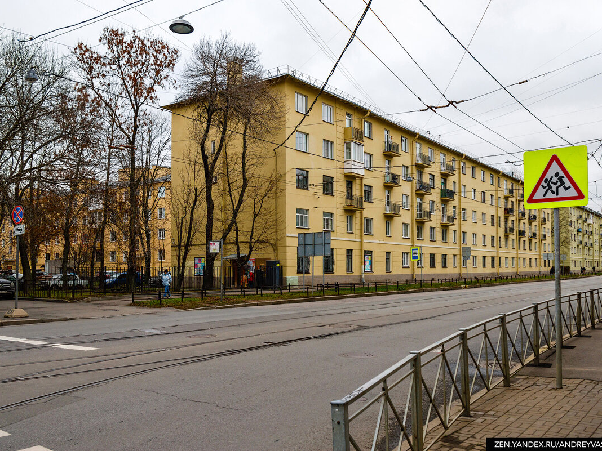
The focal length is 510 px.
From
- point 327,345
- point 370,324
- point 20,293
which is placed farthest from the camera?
point 20,293

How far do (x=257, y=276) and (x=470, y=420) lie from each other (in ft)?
98.1

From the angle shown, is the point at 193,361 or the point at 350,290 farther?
the point at 350,290

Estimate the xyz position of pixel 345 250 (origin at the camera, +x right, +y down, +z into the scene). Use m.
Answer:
(3.57, 2.00, 41.32)

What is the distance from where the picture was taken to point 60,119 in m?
20.6

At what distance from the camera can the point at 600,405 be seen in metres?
5.64

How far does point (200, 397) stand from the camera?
6.38 m

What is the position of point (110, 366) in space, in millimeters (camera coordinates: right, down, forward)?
(-3089, 2288, 8357)

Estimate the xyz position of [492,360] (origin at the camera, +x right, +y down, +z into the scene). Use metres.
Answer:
(2.54, 1.80, 6.81)

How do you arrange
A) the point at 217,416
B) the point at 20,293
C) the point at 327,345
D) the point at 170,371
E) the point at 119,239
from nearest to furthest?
the point at 217,416 < the point at 170,371 < the point at 327,345 < the point at 20,293 < the point at 119,239

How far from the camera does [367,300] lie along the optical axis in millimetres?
25635

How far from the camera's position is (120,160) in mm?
31637

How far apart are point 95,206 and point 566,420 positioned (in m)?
29.0

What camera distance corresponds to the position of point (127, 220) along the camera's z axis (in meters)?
32.8

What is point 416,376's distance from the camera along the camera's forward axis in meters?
4.25

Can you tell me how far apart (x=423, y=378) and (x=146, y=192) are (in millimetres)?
34656

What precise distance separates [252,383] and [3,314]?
545 inches

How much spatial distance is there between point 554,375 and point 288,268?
29394 millimetres

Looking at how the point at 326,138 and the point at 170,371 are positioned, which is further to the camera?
the point at 326,138

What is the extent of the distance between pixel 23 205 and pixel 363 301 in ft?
51.3

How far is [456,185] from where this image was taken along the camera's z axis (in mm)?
59475

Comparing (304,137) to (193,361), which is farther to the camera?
(304,137)

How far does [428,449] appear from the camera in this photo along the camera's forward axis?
14.3 feet
